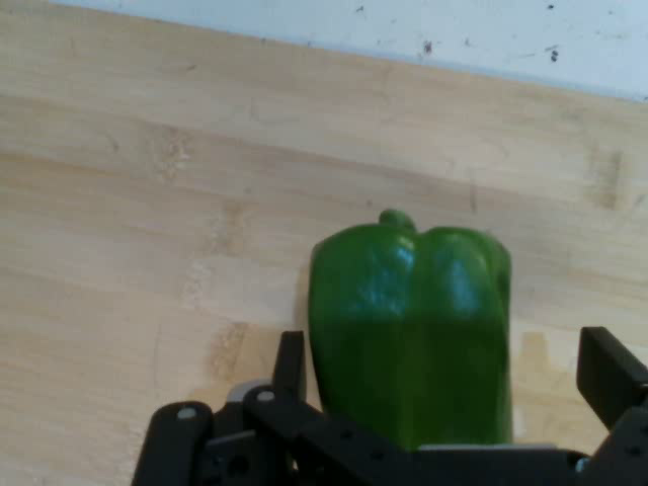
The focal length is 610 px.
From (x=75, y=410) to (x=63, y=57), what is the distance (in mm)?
150

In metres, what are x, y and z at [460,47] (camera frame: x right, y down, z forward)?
(0.055, -0.080, 0.252)

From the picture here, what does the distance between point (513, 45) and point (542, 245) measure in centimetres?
8.3

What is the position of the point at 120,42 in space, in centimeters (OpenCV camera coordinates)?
(-8.8, -8.7, 26.8)

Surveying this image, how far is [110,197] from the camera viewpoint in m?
0.26

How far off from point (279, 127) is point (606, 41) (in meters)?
0.14

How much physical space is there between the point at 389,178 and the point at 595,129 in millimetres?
81

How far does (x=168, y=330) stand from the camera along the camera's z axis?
24.2cm

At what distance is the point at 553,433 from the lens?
220 millimetres

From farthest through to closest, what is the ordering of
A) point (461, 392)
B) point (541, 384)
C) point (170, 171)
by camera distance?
point (170, 171)
point (541, 384)
point (461, 392)

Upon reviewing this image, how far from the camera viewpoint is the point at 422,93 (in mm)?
250

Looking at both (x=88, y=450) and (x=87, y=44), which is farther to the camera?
(x=87, y=44)

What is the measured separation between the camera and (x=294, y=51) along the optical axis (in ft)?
0.85

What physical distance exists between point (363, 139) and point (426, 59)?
0.04 meters

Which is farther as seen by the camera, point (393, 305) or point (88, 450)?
point (88, 450)

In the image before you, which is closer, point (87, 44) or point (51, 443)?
point (51, 443)

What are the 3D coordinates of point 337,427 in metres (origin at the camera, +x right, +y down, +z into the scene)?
(0.002, 0.034, 0.111)

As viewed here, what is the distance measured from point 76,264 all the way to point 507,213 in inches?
6.82

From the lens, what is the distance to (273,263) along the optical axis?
9.55 inches

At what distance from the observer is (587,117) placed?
0.787 ft

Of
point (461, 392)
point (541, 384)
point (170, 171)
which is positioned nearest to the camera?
point (461, 392)

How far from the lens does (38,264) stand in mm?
253

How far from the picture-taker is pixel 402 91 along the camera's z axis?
0.823ft
